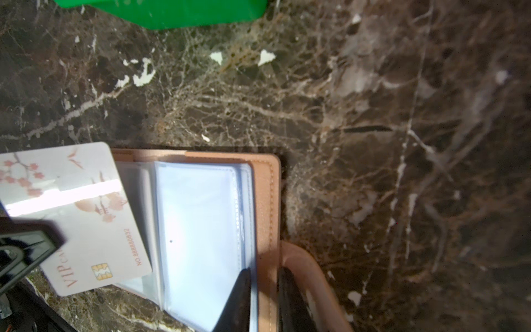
Report fingertip-to-strap at pixel (x=310, y=276) range.
About 2.4 centimetres

